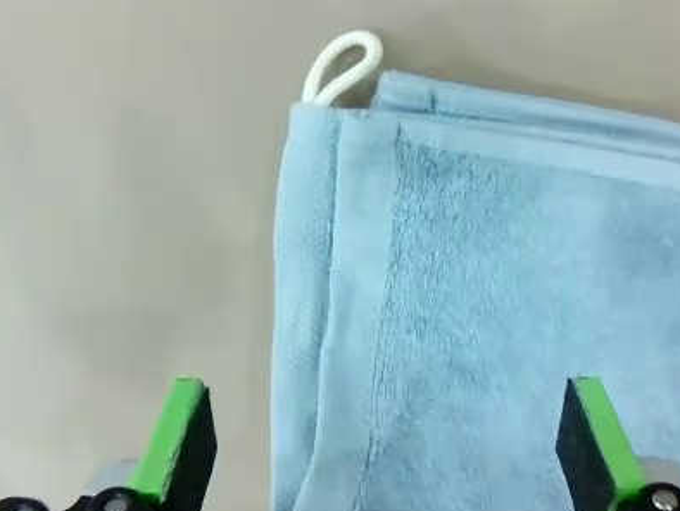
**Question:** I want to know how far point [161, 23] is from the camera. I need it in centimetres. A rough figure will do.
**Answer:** about 23 centimeters

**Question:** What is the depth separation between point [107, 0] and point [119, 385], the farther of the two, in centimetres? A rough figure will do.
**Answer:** about 7 centimeters

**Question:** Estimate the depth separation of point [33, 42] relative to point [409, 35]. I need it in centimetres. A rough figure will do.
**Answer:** about 6 centimeters

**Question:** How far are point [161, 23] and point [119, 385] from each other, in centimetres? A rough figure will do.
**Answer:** about 18 centimeters

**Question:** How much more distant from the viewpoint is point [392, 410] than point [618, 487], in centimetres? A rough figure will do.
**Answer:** about 12 centimeters

